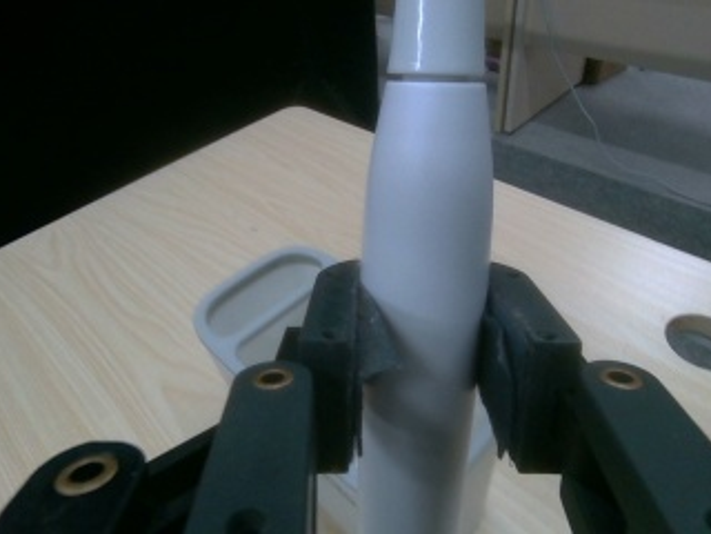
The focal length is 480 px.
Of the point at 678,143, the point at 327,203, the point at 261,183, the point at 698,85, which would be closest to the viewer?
the point at 327,203

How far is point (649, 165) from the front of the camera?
1.508 m

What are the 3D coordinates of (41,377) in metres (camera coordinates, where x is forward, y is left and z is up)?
(0.363, 0.233, -0.082)

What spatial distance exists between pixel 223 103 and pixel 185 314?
22.20 inches

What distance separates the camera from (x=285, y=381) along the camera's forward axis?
0.071 meters

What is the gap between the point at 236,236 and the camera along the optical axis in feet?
1.505

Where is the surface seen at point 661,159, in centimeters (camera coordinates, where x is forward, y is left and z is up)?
(152.6, -99.3, 35.1)

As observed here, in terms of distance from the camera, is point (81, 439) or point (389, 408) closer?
point (389, 408)

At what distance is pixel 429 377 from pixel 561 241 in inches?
14.31

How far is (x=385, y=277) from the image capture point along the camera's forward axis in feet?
0.289

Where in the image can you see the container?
(258, 301)

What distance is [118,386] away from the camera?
0.350m

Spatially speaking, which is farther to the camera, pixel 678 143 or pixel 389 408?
pixel 678 143

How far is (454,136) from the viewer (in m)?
0.080

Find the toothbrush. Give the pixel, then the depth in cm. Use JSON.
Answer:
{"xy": [427, 223], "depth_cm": 8.3}

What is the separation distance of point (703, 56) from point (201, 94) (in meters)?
1.286

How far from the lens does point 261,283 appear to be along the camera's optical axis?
268mm

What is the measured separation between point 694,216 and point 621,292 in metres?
1.236

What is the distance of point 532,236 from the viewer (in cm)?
42.0
